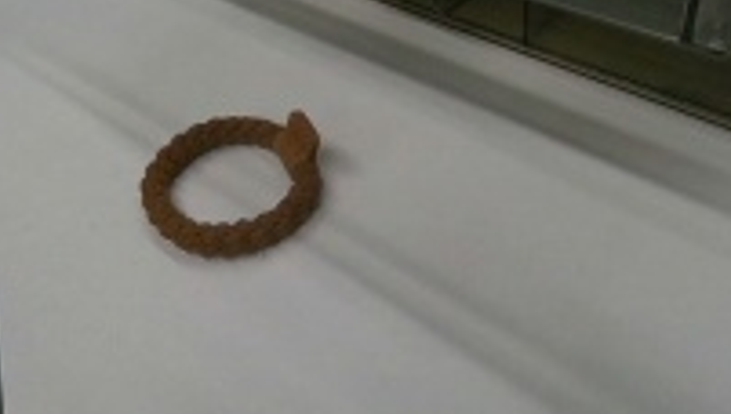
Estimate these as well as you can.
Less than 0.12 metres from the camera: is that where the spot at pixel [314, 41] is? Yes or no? No
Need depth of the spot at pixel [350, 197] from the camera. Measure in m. Roughly 0.223 metres.
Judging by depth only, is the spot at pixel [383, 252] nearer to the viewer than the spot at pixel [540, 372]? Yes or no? No
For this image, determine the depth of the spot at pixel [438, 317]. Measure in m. I'd estimate 0.192 metres.
